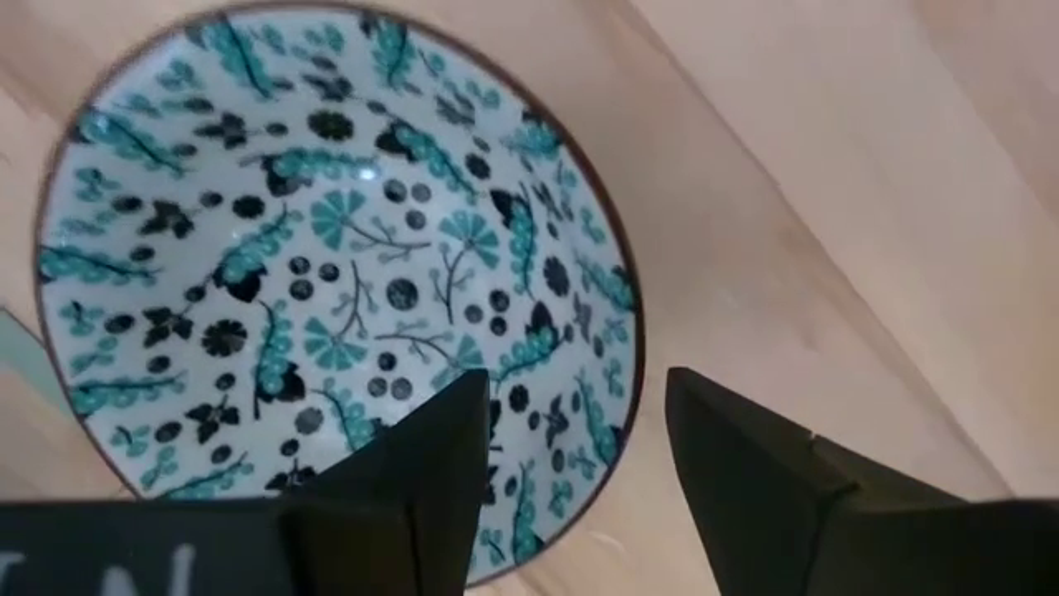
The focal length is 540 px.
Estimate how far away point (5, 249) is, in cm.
16.5
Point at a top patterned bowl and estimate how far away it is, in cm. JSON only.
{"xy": [328, 239], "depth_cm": 14.3}
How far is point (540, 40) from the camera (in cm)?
13.7
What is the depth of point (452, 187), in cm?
13.3
